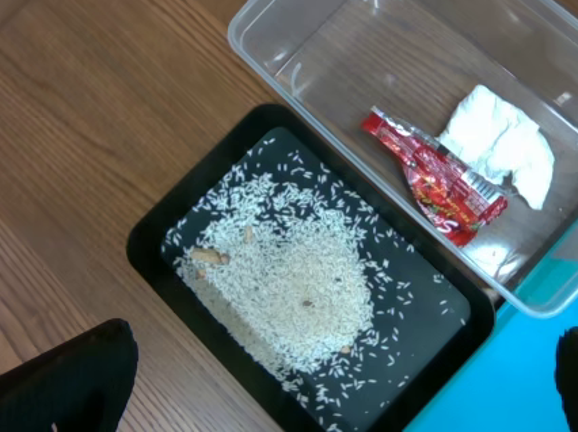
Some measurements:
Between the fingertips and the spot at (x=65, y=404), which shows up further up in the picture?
the fingertips

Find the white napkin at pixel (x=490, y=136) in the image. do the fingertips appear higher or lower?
lower

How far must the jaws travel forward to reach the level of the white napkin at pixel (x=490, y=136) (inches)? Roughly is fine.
11 in

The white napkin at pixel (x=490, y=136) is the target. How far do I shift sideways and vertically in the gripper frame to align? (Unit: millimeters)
right: 119 mm; down: 50 mm

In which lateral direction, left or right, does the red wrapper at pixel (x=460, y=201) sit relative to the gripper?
right

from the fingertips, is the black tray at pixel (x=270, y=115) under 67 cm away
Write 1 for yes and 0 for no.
1

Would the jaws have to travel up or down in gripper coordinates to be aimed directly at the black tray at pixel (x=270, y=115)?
down

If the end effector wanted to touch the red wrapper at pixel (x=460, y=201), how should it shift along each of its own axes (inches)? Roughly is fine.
right: 4 in; down: 4 in; forward: 10 in

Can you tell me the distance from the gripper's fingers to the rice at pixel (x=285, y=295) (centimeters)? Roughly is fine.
31 cm

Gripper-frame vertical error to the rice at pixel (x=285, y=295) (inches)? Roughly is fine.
down: 7 in

